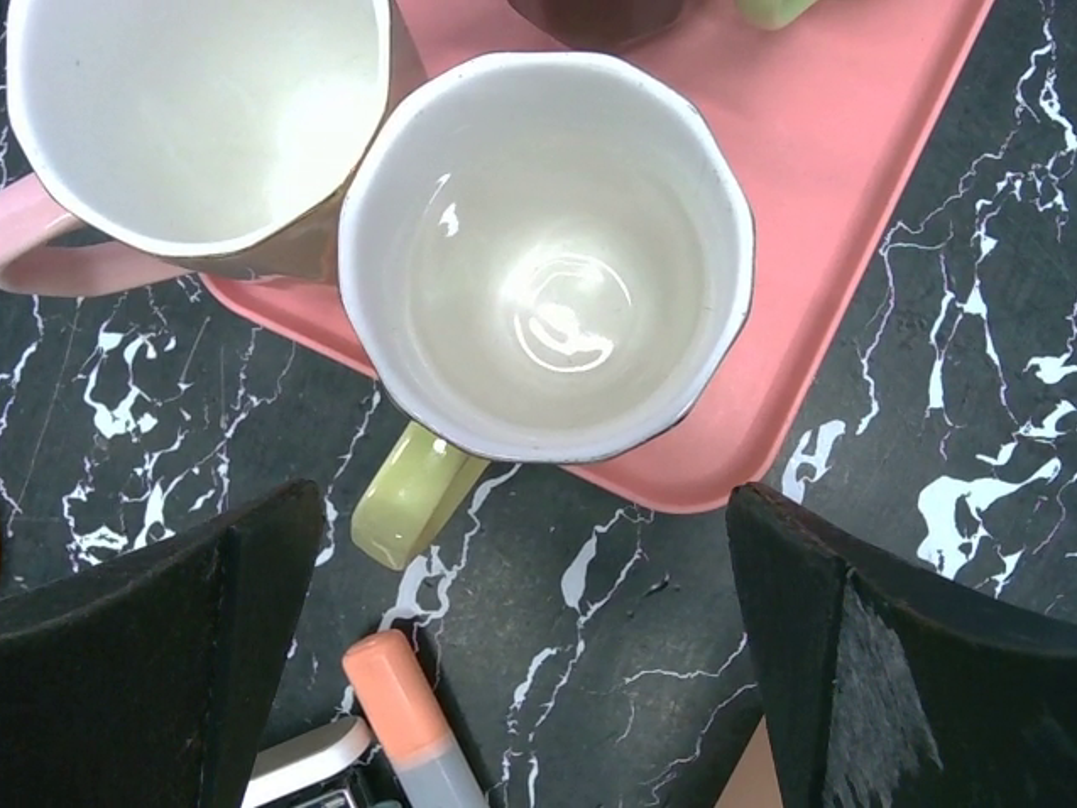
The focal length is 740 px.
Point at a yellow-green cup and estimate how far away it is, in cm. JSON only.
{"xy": [546, 257], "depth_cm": 15.9}
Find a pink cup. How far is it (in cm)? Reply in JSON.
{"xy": [195, 124], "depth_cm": 16.5}
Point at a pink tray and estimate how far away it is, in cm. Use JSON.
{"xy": [888, 149], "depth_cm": 24.5}
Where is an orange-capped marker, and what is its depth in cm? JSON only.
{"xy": [404, 709], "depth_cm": 24.9}
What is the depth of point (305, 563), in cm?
14.3
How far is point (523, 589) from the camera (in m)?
0.263
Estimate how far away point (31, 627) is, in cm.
7.2
